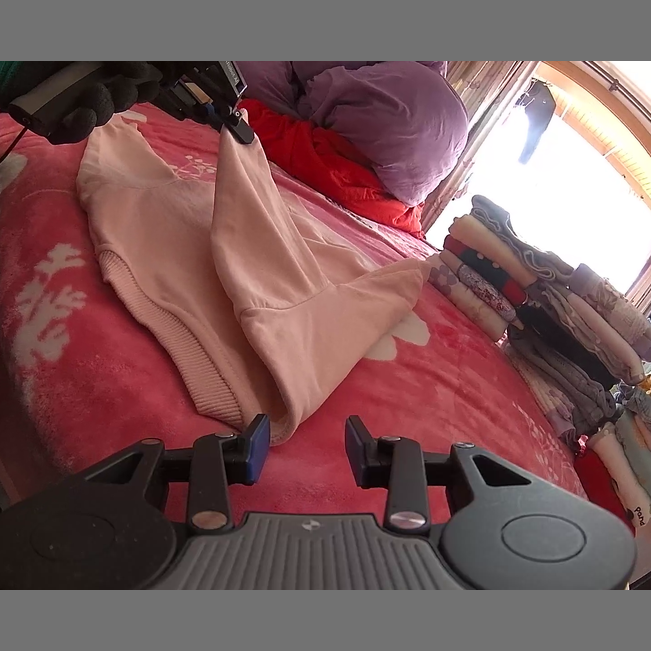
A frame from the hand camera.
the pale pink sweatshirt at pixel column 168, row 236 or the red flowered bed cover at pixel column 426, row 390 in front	The pale pink sweatshirt
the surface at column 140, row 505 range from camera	53 millimetres
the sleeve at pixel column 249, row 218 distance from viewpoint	215 millimetres
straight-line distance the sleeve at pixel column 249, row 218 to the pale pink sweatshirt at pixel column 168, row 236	79 millimetres
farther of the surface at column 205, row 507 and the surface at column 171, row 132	The surface at column 171, row 132
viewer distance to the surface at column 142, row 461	71 millimetres
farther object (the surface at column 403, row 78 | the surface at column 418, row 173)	The surface at column 418, row 173
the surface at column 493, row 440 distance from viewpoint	296 millimetres
